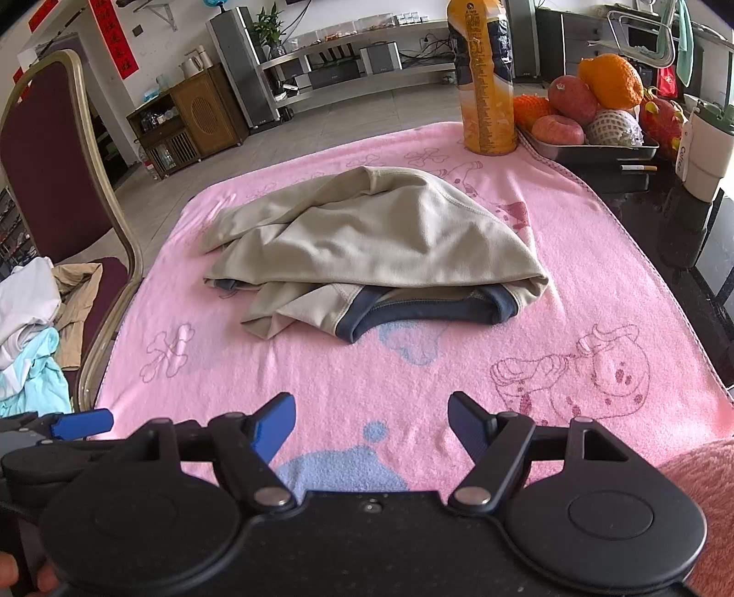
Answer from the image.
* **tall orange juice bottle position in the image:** (486, 77)
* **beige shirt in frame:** True
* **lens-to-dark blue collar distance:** 310mm
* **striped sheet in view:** False
